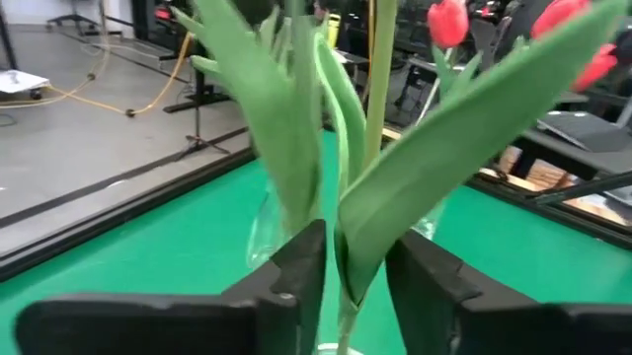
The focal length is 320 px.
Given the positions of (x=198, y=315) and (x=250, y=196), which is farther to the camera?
(x=250, y=196)

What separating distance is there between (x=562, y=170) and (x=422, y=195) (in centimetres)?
108.0

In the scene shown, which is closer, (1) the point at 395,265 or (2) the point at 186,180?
(1) the point at 395,265

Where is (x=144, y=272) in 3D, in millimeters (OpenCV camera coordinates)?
(-190, 100, 346)

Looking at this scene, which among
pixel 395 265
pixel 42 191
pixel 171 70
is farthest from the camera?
pixel 171 70

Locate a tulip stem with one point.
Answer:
(343, 296)

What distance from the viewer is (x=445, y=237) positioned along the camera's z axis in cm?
51.3

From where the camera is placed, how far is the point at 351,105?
0.114 m

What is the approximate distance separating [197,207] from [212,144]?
2086 millimetres

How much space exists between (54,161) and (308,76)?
235.1cm

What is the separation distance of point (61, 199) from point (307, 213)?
6.449 feet

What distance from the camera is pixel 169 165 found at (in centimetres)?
207.0

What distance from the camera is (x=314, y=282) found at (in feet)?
0.268

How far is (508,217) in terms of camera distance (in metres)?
0.607

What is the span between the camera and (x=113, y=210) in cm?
39.9

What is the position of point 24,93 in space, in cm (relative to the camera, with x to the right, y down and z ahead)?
(-220.9, -65.7, 237.4)

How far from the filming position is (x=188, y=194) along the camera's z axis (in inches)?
18.77

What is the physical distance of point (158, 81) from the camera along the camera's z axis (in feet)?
11.058
